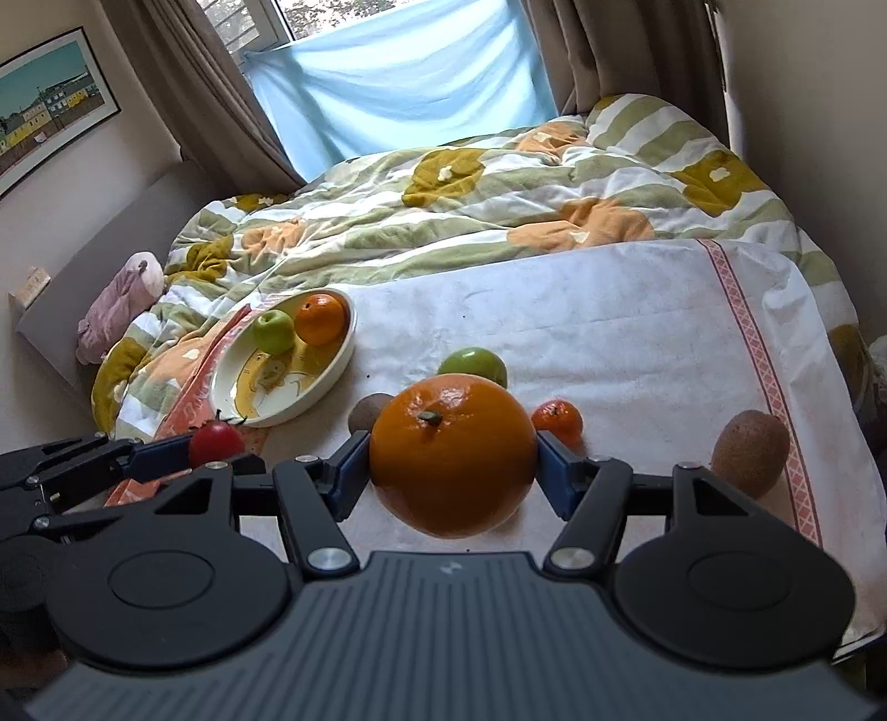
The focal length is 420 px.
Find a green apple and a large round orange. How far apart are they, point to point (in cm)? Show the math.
Green apple: pixel (475, 361), depth ≈ 30.4 cm
Large round orange: pixel (454, 444), depth ≈ 11.5 cm
Offset across the image ≈ 2.3 cm
Depth offset = 30.4 − 11.5 = 18.9 cm
Distance = √(offset across the image² + depth offset²) = √(2.3² + 18.9²) = 19.0 cm
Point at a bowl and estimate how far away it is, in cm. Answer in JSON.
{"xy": [256, 386], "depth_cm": 44.0}
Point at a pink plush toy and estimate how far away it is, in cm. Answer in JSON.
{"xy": [137, 286], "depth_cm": 99.8}
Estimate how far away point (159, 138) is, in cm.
135.6
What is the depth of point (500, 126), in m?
1.448
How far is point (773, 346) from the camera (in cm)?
26.3
